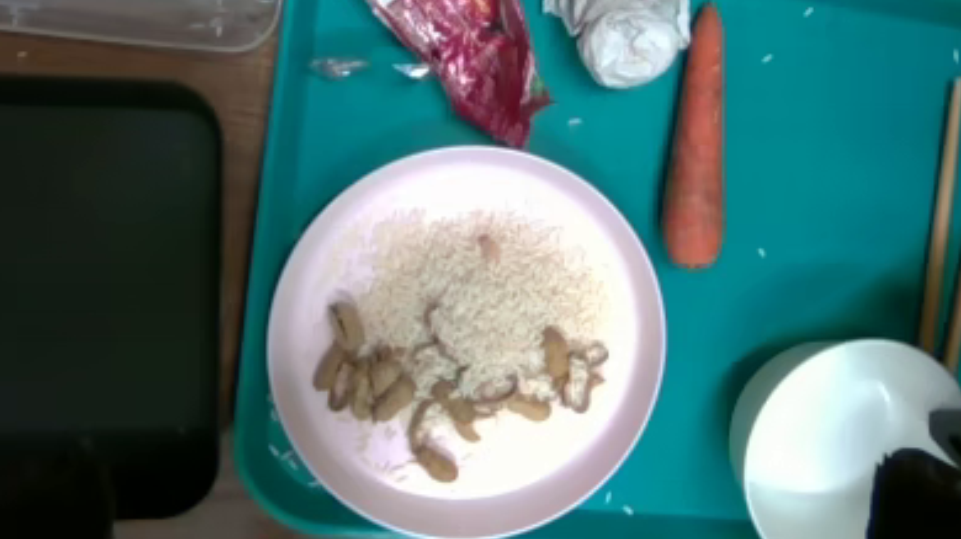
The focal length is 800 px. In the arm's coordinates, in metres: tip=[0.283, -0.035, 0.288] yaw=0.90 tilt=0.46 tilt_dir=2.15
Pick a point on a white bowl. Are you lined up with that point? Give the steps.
White bowl: at (839, 402)
Where the gripper would land: (393, 255)
Gap right in the image: about 0.220 m
Gap up in the image: about -0.073 m
Image right, in the arm's axes = (cos(yaw), sin(yaw)) = (cos(0.90), sin(0.90)) = (0.622, 0.783)
Image up, in the arm's axes = (-sin(yaw), cos(yaw)) = (-0.783, 0.622)
Move = gap right * image right + gap up * image up = 0.220 * (0.622, 0.783) + (-0.073) * (-0.783, 0.622) = (0.194, 0.127) m
Target = tip + move = (0.283, -0.035) + (0.194, 0.127) = (0.477, 0.092) m
Length of the move = sqrt(0.194^2 + 0.127^2) = 0.232 m
Lined up (within 0.02 m)? 0.232 >= 0.02, so no
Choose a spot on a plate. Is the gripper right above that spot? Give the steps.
Plate: at (535, 466)
Where the gripper would land: (393, 255)
Gap right in the image: about 0.070 m
Gap up in the image: about -0.104 m
Image right, in the arm's axes = (cos(yaw), sin(yaw)) = (cos(0.90), sin(0.90)) = (0.622, 0.783)
Image up, in the arm's axes = (-sin(yaw), cos(yaw)) = (-0.783, 0.622)
Move = gap right * image right + gap up * image up = 0.070 * (0.622, 0.783) + (-0.104) * (-0.783, 0.622) = (0.125, -0.010) m
Target = tip + move = (0.283, -0.035) + (0.125, -0.010) = (0.408, -0.045) m
Length of the move = sqrt(0.125^2 + (-0.010)^2) = 0.125 m
Lined up (within 0.02 m)? 0.125 >= 0.02, so no
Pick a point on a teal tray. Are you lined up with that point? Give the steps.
Teal tray: at (853, 43)
Where the gripper would land: (393, 255)
Gap right in the image: about 0.237 m
Gap up in the image: about 0.110 m
Image right, in the arm's axes = (cos(yaw), sin(yaw)) = (cos(0.90), sin(0.90)) = (0.622, 0.783)
Image up, in the arm's axes = (-sin(yaw), cos(yaw)) = (-0.783, 0.622)
Move = gap right * image right + gap up * image up = 0.237 * (0.622, 0.783) + 0.110 * (-0.783, 0.622) = (0.061, 0.254) m
Target = tip + move = (0.283, -0.035) + (0.061, 0.254) = (0.344, 0.219) m
Length of the move = sqrt(0.061^2 + 0.254^2) = 0.261 m
Lined up (within 0.02 m)? 0.261 >= 0.02, so no
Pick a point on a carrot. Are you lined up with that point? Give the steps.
Carrot: at (696, 178)
Where the gripper would land: (393, 255)
Gap right in the image: about 0.142 m
Gap up in the image: about 0.038 m
Image right, in the arm's axes = (cos(yaw), sin(yaw)) = (cos(0.90), sin(0.90)) = (0.622, 0.783)
Image up, in the arm's axes = (-sin(yaw), cos(yaw)) = (-0.783, 0.622)
Move = gap right * image right + gap up * image up = 0.142 * (0.622, 0.783) + 0.038 * (-0.783, 0.622) = (0.059, 0.135) m
Target = tip + move = (0.283, -0.035) + (0.059, 0.135) = (0.342, 0.100) m
Length of the move = sqrt(0.059^2 + 0.135^2) = 0.147 m
Lined up (within 0.02 m)? 0.147 >= 0.02, so no
